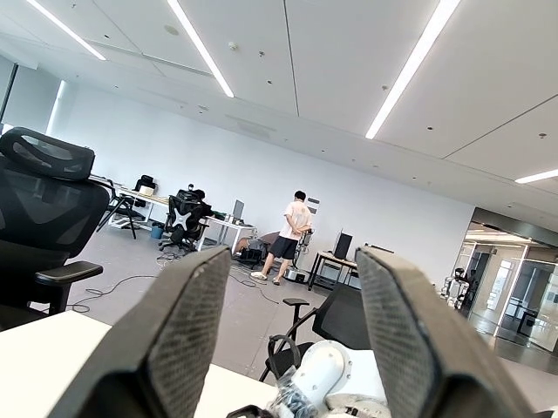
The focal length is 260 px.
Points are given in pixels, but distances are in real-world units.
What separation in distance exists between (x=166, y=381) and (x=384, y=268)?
6.0 cm

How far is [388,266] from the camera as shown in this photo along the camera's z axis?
0.240 ft

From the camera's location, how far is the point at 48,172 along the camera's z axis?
1.048 m

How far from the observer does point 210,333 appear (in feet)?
0.255

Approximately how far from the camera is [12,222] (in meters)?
1.000

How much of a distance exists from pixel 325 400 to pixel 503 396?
0.278 metres

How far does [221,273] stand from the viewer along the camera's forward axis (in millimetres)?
86

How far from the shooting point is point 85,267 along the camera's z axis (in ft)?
3.333

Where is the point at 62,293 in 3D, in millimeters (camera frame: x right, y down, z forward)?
(-809, 227, 944)

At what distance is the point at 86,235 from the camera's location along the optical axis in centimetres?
117.6

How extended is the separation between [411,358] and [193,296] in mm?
55

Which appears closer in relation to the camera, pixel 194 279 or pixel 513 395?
pixel 513 395

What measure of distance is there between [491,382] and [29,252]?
55.04 inches

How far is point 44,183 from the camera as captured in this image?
1049 mm

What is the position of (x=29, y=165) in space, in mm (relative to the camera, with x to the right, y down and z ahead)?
(-1010, -252, 1022)

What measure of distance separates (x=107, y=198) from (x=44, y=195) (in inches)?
8.56

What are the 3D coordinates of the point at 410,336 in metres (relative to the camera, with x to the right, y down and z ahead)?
(0.028, 0.025, 0.061)

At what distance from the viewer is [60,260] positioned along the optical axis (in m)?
1.087

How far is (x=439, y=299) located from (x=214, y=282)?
0.061 metres

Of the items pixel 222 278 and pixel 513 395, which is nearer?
pixel 513 395

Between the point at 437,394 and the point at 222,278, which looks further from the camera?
the point at 222,278
